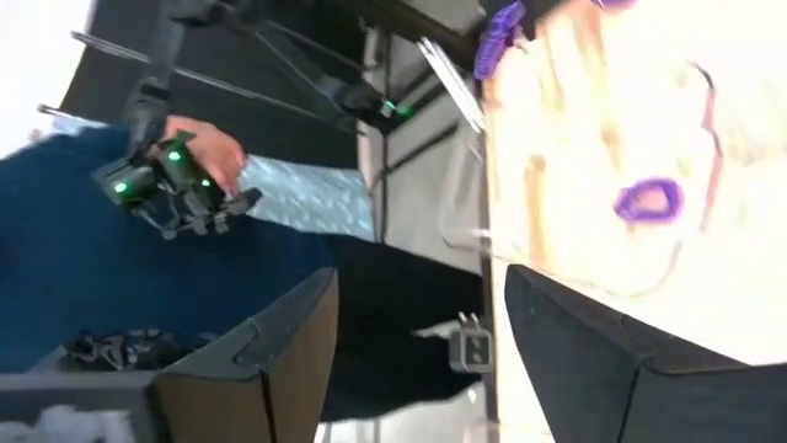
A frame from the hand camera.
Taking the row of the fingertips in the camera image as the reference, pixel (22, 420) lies below it.
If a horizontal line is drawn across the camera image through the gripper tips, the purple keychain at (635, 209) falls above it.
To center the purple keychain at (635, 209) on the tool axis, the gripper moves 22.2 cm right and 6.9 cm down.
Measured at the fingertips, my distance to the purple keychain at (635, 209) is 35.2 cm.
